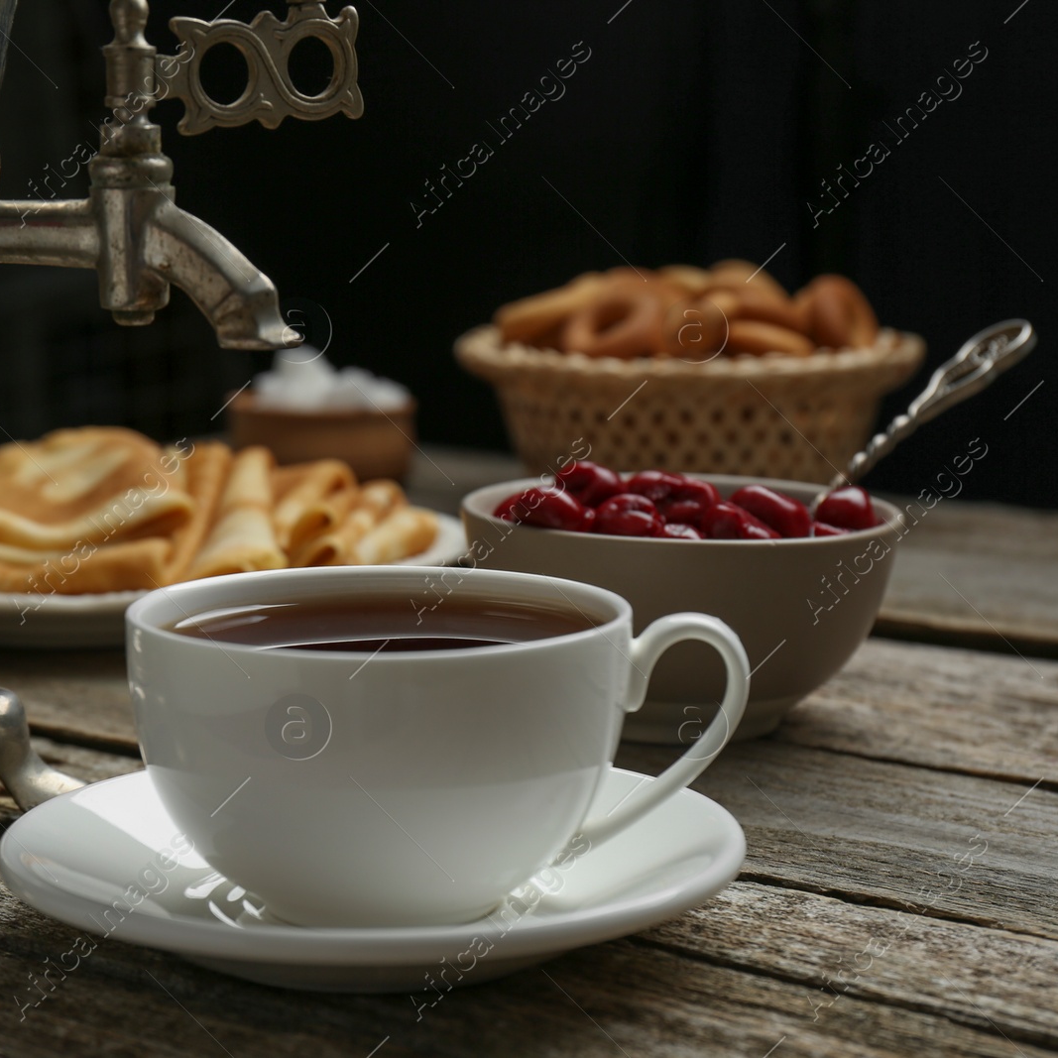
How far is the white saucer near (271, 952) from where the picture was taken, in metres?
0.453 m.

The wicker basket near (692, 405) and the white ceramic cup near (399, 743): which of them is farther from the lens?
The wicker basket.

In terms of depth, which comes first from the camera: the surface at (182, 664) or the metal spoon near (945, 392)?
The surface at (182, 664).

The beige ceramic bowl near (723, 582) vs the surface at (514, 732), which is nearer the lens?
The surface at (514, 732).

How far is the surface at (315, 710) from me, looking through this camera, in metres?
0.467 m.

